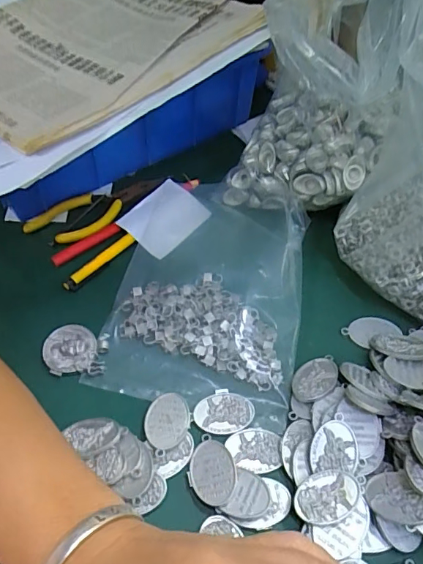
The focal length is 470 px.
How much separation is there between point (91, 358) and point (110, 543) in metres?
0.171

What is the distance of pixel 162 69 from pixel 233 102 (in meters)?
0.102

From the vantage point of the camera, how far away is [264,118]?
17.27 inches

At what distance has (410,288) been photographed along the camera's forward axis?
35.4cm

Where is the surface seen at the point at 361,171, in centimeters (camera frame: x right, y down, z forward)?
(11.6, -8.5, 37.0)

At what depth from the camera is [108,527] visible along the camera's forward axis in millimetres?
194

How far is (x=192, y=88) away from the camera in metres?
0.409

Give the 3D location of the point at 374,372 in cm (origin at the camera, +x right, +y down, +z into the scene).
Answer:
(11.9, 6.6, 34.0)

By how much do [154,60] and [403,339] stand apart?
306 mm

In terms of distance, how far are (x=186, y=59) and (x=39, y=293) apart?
0.233m

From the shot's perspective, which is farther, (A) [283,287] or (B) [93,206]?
(B) [93,206]

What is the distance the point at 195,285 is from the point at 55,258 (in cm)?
12.0

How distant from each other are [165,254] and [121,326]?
0.272ft

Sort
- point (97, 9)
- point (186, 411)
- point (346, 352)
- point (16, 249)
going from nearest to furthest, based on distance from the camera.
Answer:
point (186, 411) → point (346, 352) → point (16, 249) → point (97, 9)

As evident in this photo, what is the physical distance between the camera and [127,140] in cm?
39.6

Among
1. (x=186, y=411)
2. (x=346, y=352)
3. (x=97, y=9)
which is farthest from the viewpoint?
(x=97, y=9)

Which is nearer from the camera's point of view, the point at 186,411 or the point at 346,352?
the point at 186,411

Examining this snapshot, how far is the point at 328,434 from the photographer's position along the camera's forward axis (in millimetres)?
301

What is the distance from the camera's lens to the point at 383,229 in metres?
0.370

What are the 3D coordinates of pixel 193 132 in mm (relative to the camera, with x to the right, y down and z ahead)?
(-18, -150, 482)

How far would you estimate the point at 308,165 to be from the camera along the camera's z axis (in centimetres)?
38.7

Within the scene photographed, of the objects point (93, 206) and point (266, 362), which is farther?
point (93, 206)

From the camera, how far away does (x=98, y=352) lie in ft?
1.131
